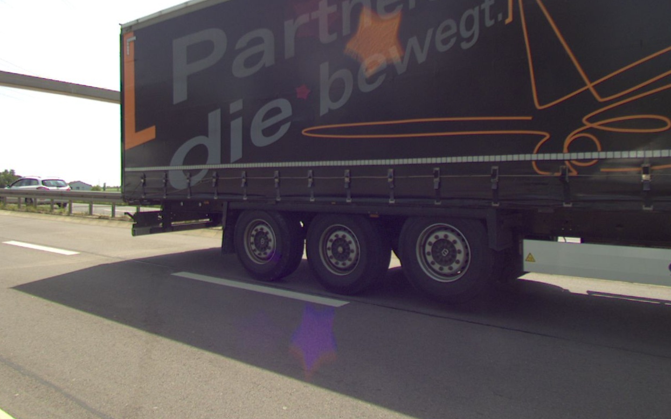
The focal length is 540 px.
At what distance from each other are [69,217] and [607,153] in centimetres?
1591

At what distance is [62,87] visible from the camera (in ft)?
89.5

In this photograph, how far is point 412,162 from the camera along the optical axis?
5.70 metres

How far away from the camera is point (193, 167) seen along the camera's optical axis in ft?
25.5

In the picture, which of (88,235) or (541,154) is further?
(88,235)

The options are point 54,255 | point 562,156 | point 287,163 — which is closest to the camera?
point 562,156

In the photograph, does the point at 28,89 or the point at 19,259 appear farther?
the point at 28,89

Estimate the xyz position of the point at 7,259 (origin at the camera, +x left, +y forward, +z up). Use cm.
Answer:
(574, 900, -86)

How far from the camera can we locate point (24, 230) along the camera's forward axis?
13841mm

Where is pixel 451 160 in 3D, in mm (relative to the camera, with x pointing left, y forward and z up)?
(-1135, 5457, 487)

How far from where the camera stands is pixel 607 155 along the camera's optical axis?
4.69 m

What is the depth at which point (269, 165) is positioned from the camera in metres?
6.87

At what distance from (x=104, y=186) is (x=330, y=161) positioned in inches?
1165

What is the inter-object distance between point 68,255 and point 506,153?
25.9ft

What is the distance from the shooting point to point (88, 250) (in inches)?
397

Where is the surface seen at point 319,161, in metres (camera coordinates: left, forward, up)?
(0.20, 6.37, 0.56)

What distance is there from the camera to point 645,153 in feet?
14.8

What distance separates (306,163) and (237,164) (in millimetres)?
1200

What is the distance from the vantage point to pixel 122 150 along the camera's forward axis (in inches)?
342

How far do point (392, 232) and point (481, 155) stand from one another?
4.42ft

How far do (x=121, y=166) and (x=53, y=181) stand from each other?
17.2m

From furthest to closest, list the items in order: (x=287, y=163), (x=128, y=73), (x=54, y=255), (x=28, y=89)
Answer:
(x=28, y=89) > (x=54, y=255) > (x=128, y=73) > (x=287, y=163)
